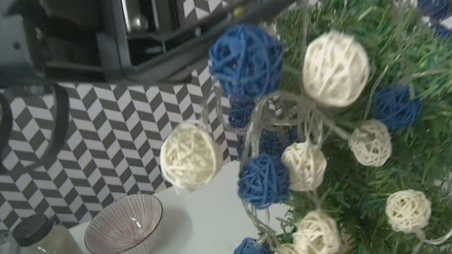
[request] Which direction, right or left as seen in the image, should the blue ball near <246, 53> be nudged to get it closer to the white ball near <327, 49>?
[reply] Right
[request] Viewed from the camera, which direction does the white ball near <327, 49> move if it trades places with the blue ball near <246, 53>: left or right?
[reply] Left
